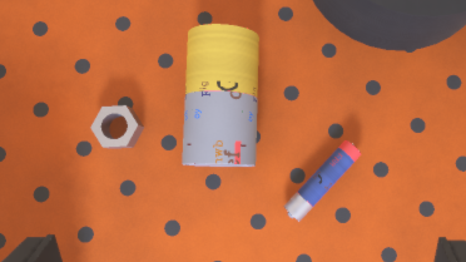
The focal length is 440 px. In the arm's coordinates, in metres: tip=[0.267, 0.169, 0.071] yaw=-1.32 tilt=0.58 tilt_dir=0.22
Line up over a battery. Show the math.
Battery: at (322, 181)
Where the gripper would land: (265, 216)
Gap right in the picture ≈ 0.027 m
Gap up in the picture ≈ 0.018 m
Picture right, in the arm's axes = (cos(yaw), sin(yaw)) = (cos(-1.32), sin(-1.32)) = (0.248, -0.969)
Picture up, in the arm's axes = (-sin(yaw), cos(yaw)) = (0.969, 0.248)
Move = gap right × picture right + gap up × picture up = 0.027 × (0.248, -0.969) + 0.018 × (0.969, 0.248) = (0.024, -0.022) m
Target = tip + move = (0.267, 0.169) + (0.024, -0.022) = (0.291, 0.147) m
Distance to move = √(0.024² + (-0.022)²) = 0.033 m
Lined up already (within 0.02 m)? 0.033 ≥ 0.02, so no
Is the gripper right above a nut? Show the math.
Nut: at (107, 122)
Where the gripper would land: (265, 216)
Gap right in the picture ≈ -0.077 m
Gap up in the picture ≈ 0.045 m
Picture right, in the arm's axes = (cos(yaw), sin(yaw)) = (cos(-1.32), sin(-1.32)) = (0.248, -0.969)
Picture up, in the arm's axes = (-sin(yaw), cos(yaw)) = (0.969, 0.248)
Move = gap right × picture right + gap up × picture up = -0.077 × (0.248, -0.969) + 0.045 × (0.969, 0.248) = (0.025, 0.086) m
Target = tip + move = (0.267, 0.169) + (0.025, 0.086) = (0.292, 0.255) m
Distance to move = √(0.025² + 0.086²) = 0.090 m
Lined up (within 0.02 m)? 0.090 ≥ 0.02, so no
